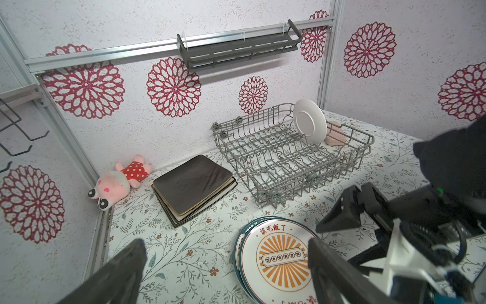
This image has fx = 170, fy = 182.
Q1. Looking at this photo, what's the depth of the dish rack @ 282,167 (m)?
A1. 0.621 metres

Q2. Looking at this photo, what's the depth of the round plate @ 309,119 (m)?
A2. 0.636 metres

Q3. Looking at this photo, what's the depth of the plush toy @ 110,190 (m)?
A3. 0.559 metres

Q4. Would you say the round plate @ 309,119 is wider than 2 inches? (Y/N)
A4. Y

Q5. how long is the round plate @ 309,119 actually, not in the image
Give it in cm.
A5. 17.4 centimetres

